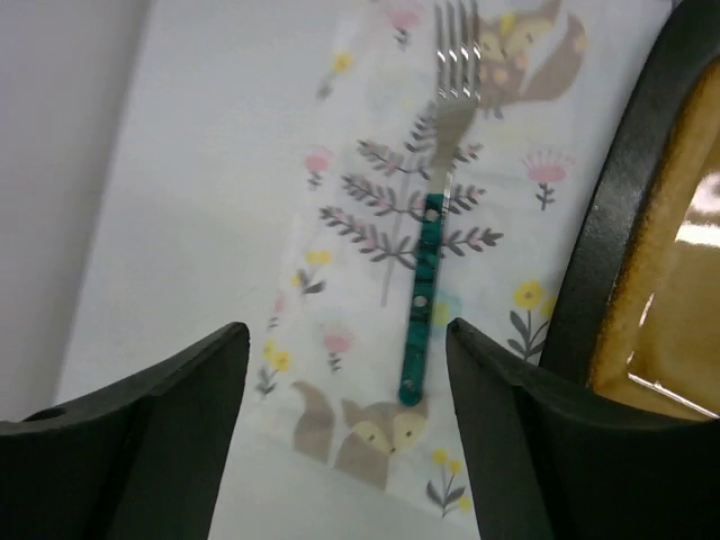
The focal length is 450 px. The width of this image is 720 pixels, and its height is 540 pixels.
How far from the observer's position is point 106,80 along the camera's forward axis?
40.1cm

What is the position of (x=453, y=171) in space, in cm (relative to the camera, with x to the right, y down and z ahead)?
(4.9, -5.5, 24.0)

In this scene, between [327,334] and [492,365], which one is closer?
[492,365]

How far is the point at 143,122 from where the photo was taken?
1.257 ft

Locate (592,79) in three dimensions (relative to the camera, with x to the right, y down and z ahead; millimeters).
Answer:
(109, -92, 209)

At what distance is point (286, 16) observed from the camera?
1.020 feet

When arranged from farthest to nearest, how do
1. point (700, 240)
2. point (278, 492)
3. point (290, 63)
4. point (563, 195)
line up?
point (290, 63), point (278, 492), point (563, 195), point (700, 240)

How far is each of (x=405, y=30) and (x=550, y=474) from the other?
0.855 ft

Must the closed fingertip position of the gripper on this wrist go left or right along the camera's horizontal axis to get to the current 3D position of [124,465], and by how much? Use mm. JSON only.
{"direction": "left", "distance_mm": 35}

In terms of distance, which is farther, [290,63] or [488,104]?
[290,63]

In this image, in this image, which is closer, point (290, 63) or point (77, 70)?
point (290, 63)

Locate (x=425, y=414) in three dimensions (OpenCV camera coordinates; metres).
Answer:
(0.034, 0.076, 0.238)

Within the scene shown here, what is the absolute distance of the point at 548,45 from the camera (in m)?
0.221

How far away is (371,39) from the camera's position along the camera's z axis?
273mm

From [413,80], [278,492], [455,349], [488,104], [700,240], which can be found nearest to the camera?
[455,349]

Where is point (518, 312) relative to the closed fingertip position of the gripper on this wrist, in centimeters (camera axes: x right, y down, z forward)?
(8.2, 0.0, 6.9)

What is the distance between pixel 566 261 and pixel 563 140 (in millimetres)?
59

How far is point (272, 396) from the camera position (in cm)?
29.0

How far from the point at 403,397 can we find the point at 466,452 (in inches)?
4.54

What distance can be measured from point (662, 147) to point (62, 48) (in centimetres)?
44.2

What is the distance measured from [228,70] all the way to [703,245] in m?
0.321

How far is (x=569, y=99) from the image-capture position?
8.40 inches

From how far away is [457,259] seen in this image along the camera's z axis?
0.772 ft

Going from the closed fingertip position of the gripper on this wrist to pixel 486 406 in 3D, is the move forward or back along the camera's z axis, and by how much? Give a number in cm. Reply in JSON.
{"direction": "back", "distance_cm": 4.4}

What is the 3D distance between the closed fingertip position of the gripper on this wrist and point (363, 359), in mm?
114

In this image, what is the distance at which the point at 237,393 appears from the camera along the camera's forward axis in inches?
5.49
